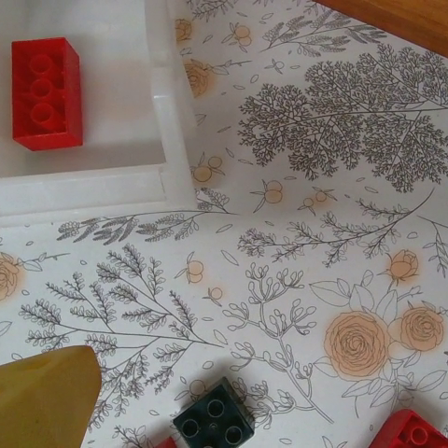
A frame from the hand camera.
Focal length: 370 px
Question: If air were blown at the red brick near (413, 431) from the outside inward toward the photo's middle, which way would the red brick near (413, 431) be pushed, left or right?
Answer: left

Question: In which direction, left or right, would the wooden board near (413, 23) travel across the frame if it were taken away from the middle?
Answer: right

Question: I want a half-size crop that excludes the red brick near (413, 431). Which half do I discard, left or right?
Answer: right

